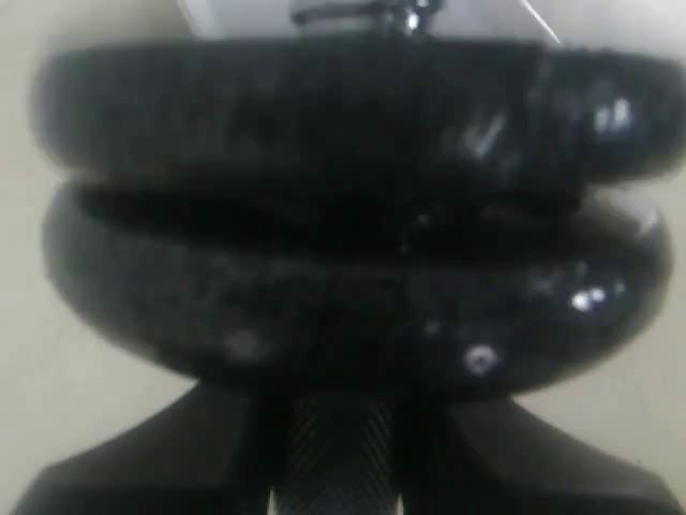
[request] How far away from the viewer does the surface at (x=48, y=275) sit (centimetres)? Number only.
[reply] 29.8
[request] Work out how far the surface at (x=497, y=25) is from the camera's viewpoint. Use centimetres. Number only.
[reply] 36.6
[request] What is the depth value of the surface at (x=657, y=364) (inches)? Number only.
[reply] 10.2
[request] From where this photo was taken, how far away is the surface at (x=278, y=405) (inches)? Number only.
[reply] 3.7
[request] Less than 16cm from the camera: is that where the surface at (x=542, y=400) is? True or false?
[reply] False.
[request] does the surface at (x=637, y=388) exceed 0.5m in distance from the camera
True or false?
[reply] False.
